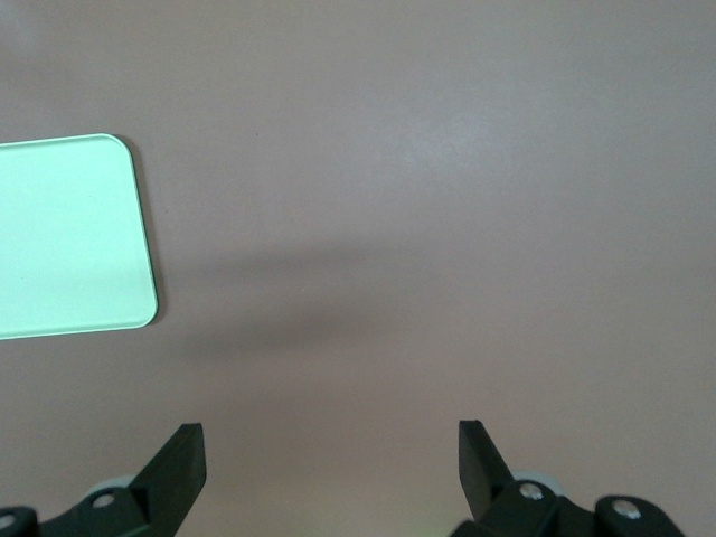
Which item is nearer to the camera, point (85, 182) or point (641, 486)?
point (85, 182)

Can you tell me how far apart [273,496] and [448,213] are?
0.499m

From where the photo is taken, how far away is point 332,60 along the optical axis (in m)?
0.548

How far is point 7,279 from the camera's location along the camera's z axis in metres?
0.604

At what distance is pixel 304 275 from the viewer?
0.599 m

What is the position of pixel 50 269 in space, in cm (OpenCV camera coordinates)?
(-43.4, -0.2, 60.1)

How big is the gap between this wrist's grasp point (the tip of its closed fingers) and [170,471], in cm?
6.0

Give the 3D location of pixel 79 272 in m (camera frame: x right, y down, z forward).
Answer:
(-0.393, 0.003, 0.601)

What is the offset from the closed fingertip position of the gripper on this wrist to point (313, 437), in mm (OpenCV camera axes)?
(-59, 189, 478)

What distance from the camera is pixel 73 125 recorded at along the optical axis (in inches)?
22.48

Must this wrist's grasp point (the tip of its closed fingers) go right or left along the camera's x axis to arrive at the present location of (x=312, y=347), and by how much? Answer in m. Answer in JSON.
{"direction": "left", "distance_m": 0.058}

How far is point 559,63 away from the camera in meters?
0.540

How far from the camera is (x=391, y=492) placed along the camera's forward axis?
0.654 m

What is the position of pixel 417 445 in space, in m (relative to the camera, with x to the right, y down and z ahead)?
(0.084, 0.260, 0.638)

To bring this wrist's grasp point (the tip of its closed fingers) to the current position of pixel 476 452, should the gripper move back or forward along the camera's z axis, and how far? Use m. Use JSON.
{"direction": "back", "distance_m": 0.039}

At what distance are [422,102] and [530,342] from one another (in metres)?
0.359

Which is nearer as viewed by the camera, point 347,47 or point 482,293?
point 347,47

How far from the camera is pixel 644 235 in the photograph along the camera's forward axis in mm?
574

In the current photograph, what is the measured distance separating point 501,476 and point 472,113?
1.706ft

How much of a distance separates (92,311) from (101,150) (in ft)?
0.739

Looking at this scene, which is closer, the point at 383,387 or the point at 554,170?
the point at 554,170

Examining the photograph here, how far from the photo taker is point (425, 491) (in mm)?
651

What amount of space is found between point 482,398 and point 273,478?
337 millimetres

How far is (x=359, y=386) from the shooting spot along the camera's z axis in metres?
0.625

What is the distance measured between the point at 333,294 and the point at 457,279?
0.559 feet
